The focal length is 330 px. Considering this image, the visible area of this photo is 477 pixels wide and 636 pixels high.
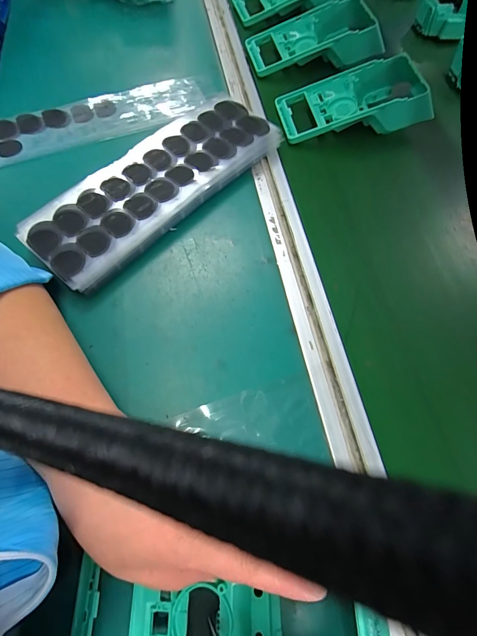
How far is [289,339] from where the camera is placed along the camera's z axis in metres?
0.30

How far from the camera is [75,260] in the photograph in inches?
11.84

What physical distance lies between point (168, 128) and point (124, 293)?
0.671 feet

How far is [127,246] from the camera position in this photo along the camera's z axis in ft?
1.02

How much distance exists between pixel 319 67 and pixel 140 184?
1.150 ft

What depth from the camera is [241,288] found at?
318mm

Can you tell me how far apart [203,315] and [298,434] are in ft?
0.43

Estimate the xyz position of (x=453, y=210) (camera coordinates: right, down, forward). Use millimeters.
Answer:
(360, -181, 560)

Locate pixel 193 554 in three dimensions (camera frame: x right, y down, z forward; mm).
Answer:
(-23, 119, 169)

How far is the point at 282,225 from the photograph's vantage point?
1.171 ft

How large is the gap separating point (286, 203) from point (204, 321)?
0.551 feet

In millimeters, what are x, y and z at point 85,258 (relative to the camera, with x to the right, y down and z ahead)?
(-138, -53, 300)

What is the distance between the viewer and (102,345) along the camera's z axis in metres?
0.29

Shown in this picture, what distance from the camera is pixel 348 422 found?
0.27 m

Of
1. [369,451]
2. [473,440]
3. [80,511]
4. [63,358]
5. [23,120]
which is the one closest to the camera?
[80,511]

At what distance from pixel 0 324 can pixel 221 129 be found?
0.992 ft

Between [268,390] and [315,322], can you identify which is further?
[315,322]

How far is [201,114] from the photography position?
15.33 inches

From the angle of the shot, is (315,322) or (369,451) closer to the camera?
(369,451)

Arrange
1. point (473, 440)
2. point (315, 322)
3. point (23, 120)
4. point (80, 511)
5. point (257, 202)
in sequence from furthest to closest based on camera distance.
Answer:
point (473, 440), point (23, 120), point (257, 202), point (315, 322), point (80, 511)

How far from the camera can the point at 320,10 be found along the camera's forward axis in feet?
1.56

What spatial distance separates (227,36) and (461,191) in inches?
17.23

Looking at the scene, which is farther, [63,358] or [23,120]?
[23,120]
